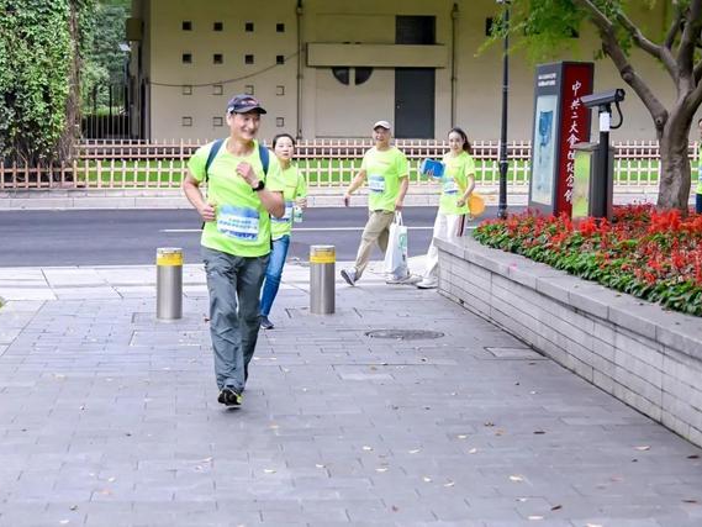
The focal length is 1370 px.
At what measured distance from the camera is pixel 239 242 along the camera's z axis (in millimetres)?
8532

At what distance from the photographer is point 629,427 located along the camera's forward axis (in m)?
7.98

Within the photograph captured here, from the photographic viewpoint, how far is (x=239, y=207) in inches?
335

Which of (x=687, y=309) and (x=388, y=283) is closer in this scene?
(x=687, y=309)

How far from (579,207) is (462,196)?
7.90 ft

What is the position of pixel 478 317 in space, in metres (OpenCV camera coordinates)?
(1.17, 0.50, 12.61)

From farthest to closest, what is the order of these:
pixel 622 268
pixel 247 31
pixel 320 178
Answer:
pixel 247 31, pixel 320 178, pixel 622 268

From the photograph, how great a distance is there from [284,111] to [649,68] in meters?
10.8

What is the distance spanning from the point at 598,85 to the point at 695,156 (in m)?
5.47

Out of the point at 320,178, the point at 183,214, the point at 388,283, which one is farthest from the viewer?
the point at 320,178

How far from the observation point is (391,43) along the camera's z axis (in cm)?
3936

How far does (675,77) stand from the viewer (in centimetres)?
1396

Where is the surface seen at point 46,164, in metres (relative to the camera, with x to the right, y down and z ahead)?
(-6.65, -2.16, 29.74)

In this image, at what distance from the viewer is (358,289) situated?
14838 mm

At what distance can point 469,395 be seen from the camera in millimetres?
8931

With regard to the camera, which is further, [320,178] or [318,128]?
[318,128]

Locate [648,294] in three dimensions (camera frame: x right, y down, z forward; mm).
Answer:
(1957, 203, 9007)

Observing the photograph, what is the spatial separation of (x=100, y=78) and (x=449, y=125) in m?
22.0

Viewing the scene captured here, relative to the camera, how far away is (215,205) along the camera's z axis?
8522mm

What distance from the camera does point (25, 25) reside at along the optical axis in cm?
2799

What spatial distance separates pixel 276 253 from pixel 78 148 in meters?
19.8

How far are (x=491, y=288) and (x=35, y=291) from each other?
511 cm

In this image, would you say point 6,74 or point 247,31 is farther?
point 247,31
